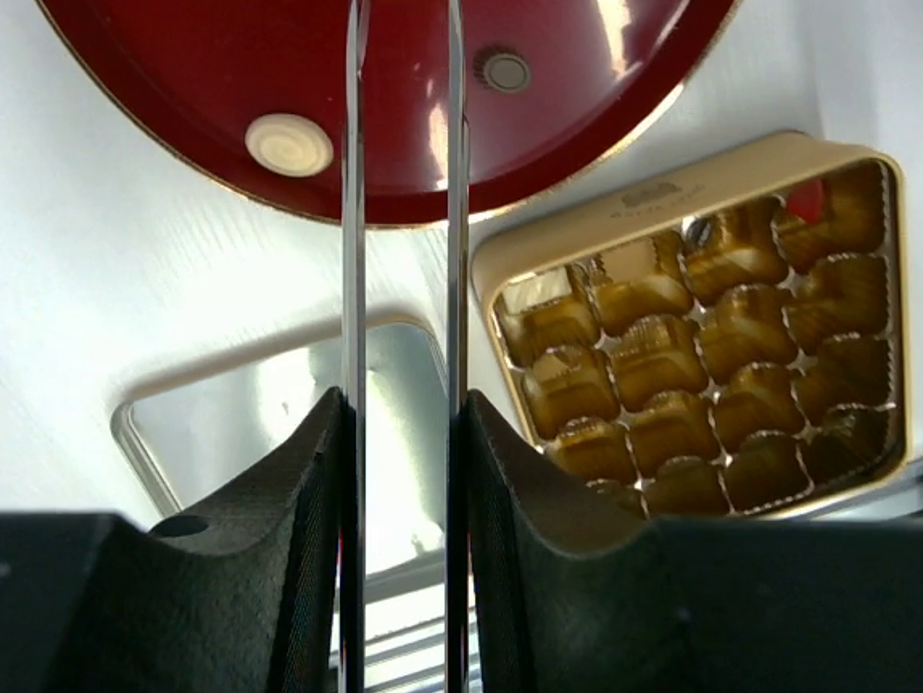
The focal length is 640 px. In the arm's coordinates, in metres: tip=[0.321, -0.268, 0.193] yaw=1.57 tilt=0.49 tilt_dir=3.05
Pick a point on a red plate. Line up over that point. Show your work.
Red plate: at (215, 31)
Where the gripper would land: (390, 223)
Error right in the image: about -0.074 m
Error up in the image: about 0.086 m
Image right, in the arm's axes = (cos(yaw), sin(yaw)) = (cos(1.57), sin(1.57)) = (0.001, 1.000)
Image up, in the arm's axes = (-sin(yaw), cos(yaw)) = (-1.000, 0.001)
Move = error right * image right + error up * image up = -0.074 * (0.001, 1.000) + 0.086 * (-1.000, 0.001) = (-0.086, -0.074) m
New position = tip + move = (0.321, -0.268) + (-0.086, -0.074) = (0.235, -0.342) m
Distance to move = sqrt((-0.086)^2 + (-0.074)^2) = 0.113 m
Lined up already (within 0.02 m)? 0.113 >= 0.02, so no
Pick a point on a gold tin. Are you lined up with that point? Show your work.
Gold tin: at (698, 327)
Where the gripper would land: (390, 223)
Error right in the image: about 0.138 m
Error up in the image: about -0.037 m
Image right, in the arm's axes = (cos(yaw), sin(yaw)) = (cos(1.57), sin(1.57)) = (0.001, 1.000)
Image up, in the arm's axes = (-sin(yaw), cos(yaw)) = (-1.000, 0.001)
Move = error right * image right + error up * image up = 0.138 * (0.001, 1.000) + (-0.037) * (-1.000, 0.001) = (0.037, 0.138) m
New position = tip + move = (0.321, -0.268) + (0.037, 0.138) = (0.358, -0.130) m
Distance to move = sqrt(0.037^2 + 0.138^2) = 0.143 m
Lined up (within 0.02 m)? 0.143 >= 0.02, so no
